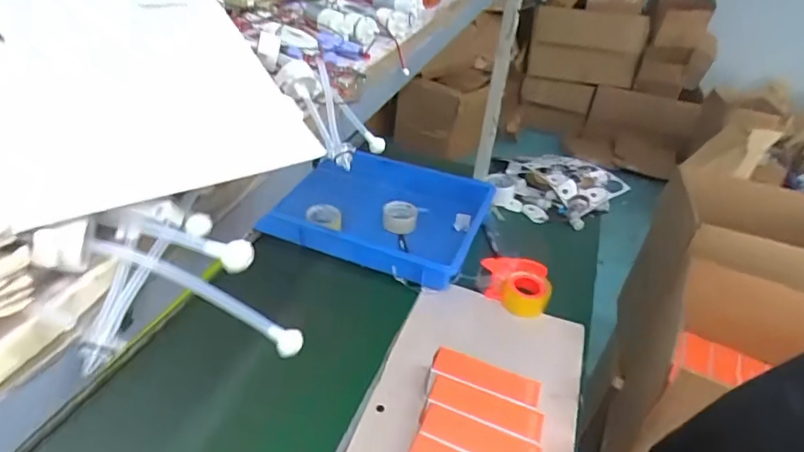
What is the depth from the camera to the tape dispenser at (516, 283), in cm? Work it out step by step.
Edge pixels: (484, 290), (552, 290)
True size parallel to the image plane ≈ 14.0 cm
Size in pixels = 552 - 484 = 68 px
Focal length ≈ 510 px
Distance = focal length × true size / size in pixels = 510 × 14.0 / 68 = 105.0 cm
